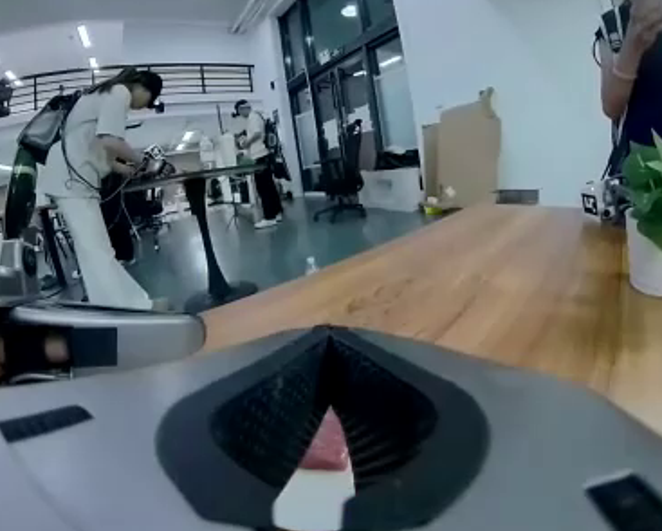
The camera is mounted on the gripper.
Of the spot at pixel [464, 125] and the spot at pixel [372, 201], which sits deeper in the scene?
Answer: spot at pixel [372, 201]
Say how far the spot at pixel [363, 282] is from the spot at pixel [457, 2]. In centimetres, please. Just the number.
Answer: 353
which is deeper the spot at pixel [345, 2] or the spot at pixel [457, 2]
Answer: spot at pixel [345, 2]
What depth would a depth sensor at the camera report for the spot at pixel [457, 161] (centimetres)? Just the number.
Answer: 284
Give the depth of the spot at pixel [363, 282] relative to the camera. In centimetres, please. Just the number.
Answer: 51
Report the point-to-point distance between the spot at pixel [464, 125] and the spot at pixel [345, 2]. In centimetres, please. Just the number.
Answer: 360
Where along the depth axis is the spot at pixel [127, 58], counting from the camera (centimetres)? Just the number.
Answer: 417
